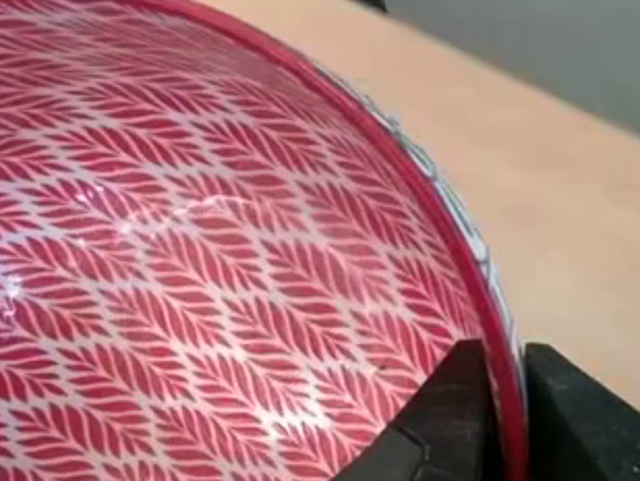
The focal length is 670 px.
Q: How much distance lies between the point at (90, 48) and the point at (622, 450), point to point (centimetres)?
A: About 10.0 centimetres.
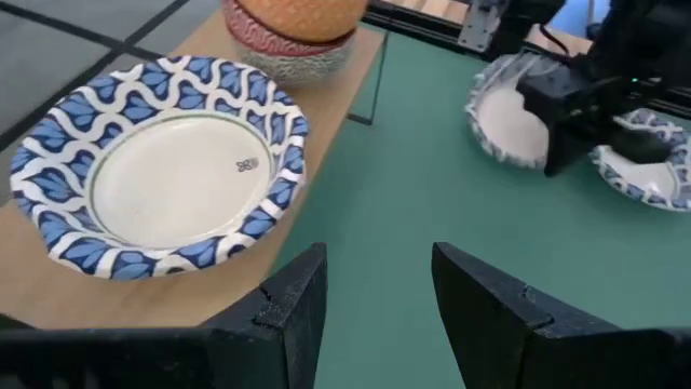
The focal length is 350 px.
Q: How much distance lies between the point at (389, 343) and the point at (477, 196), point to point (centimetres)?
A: About 25.9 centimetres.
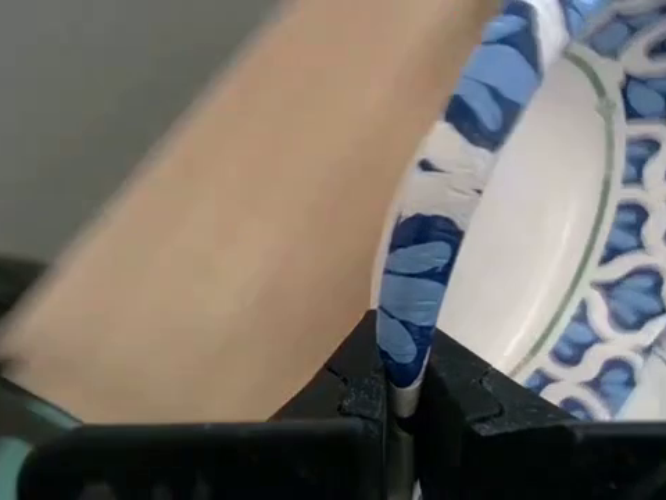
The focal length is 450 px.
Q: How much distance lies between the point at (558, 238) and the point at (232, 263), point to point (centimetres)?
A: About 13.8 centimetres.
